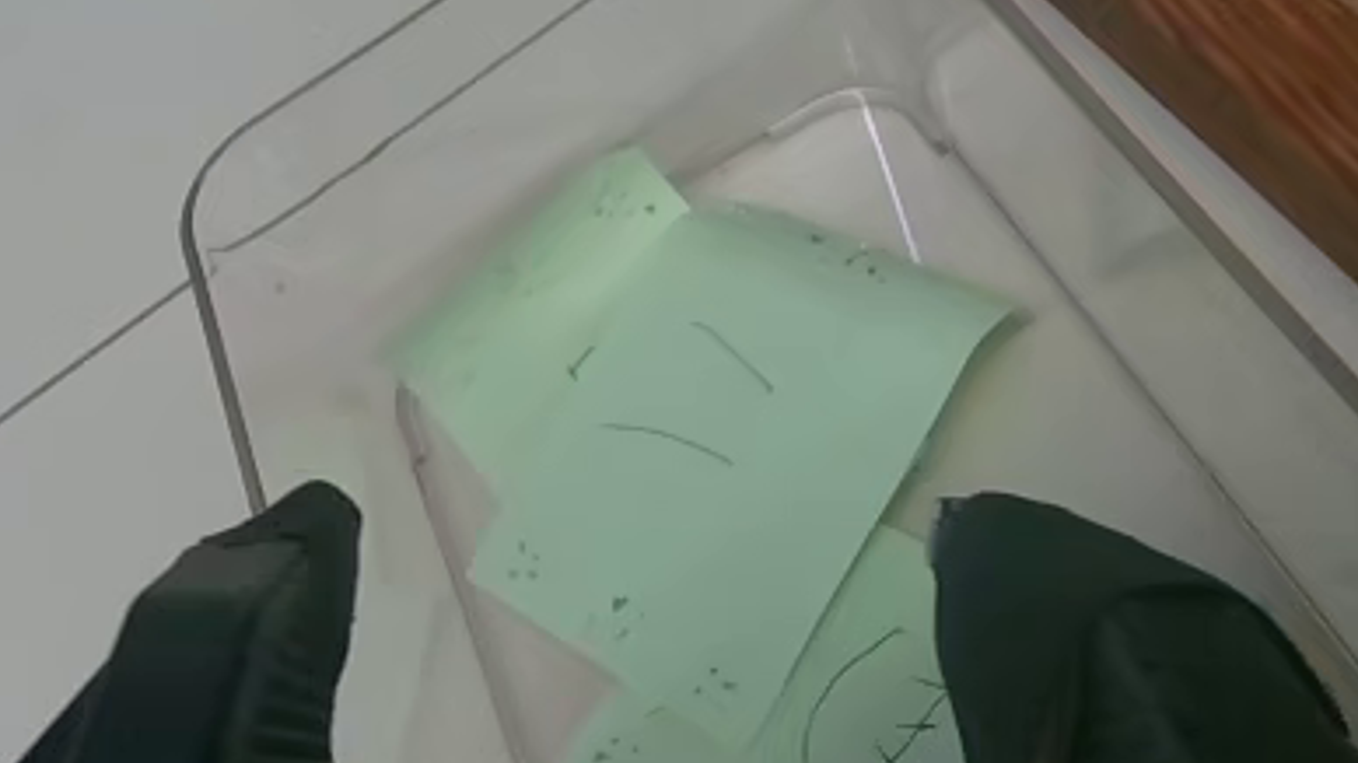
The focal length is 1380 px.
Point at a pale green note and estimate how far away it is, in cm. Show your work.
Location: (498, 348)
Edges: (438, 422), (670, 190)
Apparent size = √((670 − 438)² + (422 − 190)²) = 328 px
Real size ≈ 5.1 cm
Distance = focal length × real size ÷ apparent size = 1380 × 5.1 ÷ 328 = 21.5 cm
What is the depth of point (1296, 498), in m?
0.15
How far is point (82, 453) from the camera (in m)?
0.25
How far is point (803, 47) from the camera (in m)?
0.21
